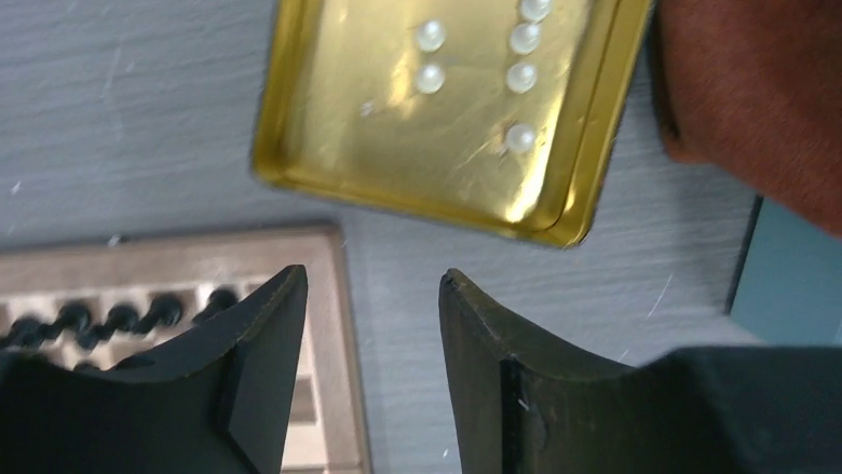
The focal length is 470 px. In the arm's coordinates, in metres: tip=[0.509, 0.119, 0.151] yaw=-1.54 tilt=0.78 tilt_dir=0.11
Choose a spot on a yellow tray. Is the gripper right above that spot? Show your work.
Yellow tray: pixel (363, 141)
Going straight down, the gripper lands at: (390, 228)
Gap right in the picture ≈ -0.015 m
Gap up in the picture ≈ 0.050 m
Picture right, in the arm's axes = (cos(yaw), sin(yaw)) = (cos(-1.54), sin(-1.54)) = (0.031, -1.000)
Picture up, in the arm's axes = (-sin(yaw), cos(yaw)) = (1.000, 0.031)
Move = gap right × picture right + gap up × picture up = -0.015 × (0.031, -1.000) + 0.050 × (1.000, 0.031) = (0.050, 0.017) m
Goal = tip + move = (0.509, 0.119) + (0.050, 0.017) = (0.559, 0.136) m
Distance to move = √(0.050² + 0.017²) = 0.053 m
Lined up (within 0.02 m)? 0.053 ≥ 0.02, so no
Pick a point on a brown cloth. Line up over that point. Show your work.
Brown cloth: pixel (748, 23)
Going straight down, the gripper lands at: (390, 228)
Gap right in the picture ≈ 0.174 m
Gap up in the picture ≈ 0.104 m
Picture right, in the arm's axes = (cos(yaw), sin(yaw)) = (cos(-1.54), sin(-1.54)) = (0.031, -1.000)
Picture up, in the arm's axes = (-sin(yaw), cos(yaw)) = (1.000, 0.031)
Move = gap right × picture right + gap up × picture up = 0.174 × (0.031, -1.000) + 0.104 × (1.000, 0.031) = (0.109, -0.171) m
Goal = tip + move = (0.509, 0.119) + (0.109, -0.171) = (0.618, -0.052) m
Distance to move = √(0.109² + (-0.171)²) = 0.203 m
Lined up before the move (within 0.02 m)? 0.203 ≥ 0.02, so no
